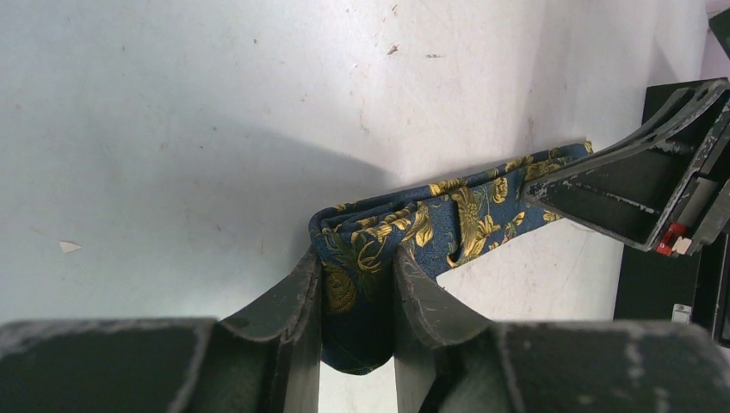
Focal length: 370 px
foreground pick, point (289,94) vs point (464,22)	point (289,94)
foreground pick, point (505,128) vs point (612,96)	point (505,128)
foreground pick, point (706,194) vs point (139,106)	point (139,106)
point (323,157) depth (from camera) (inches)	7
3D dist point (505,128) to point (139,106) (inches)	9
